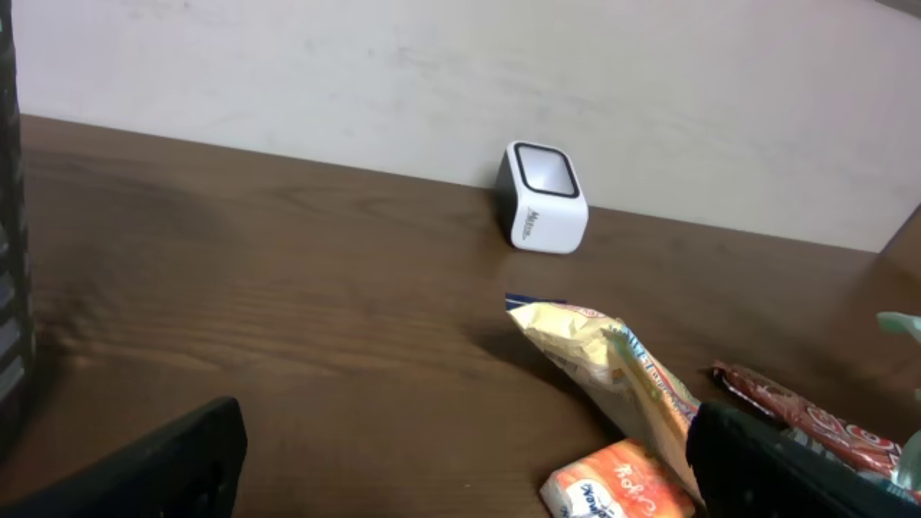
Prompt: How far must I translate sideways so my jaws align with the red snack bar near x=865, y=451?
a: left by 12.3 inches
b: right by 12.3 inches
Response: b

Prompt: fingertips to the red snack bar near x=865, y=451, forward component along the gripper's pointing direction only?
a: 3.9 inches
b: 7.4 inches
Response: b

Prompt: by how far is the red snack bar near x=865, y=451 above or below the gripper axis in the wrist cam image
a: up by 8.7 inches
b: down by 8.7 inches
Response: b

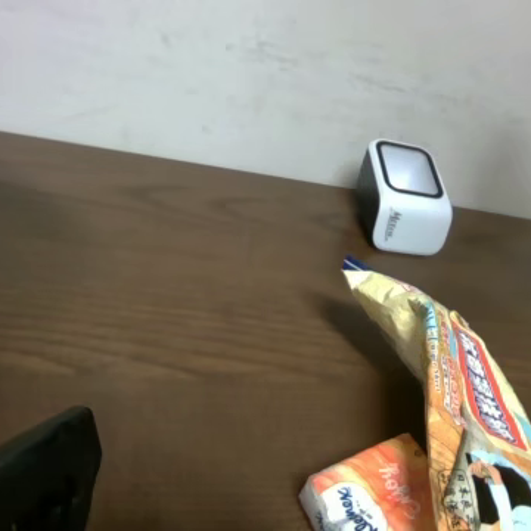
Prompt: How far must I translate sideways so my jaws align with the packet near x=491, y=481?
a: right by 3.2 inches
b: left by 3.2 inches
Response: a

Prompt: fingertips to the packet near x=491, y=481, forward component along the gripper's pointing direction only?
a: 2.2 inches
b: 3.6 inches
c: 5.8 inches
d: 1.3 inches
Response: b

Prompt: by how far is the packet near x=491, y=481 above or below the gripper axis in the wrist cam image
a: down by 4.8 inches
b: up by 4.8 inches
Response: a

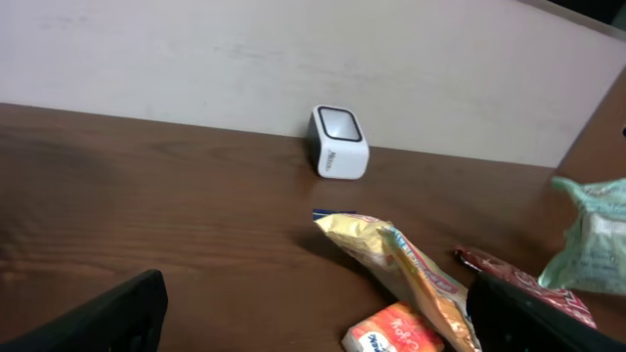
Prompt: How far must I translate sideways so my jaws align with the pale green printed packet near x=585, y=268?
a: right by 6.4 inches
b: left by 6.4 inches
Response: a

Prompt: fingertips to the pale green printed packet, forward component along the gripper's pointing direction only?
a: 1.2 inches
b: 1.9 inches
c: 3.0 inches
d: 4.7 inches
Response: c

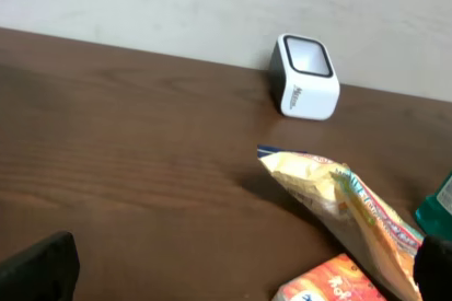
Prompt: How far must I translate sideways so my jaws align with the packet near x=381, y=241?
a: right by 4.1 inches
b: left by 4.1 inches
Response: a

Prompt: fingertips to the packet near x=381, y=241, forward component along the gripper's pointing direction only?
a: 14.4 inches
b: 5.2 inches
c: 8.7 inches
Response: b

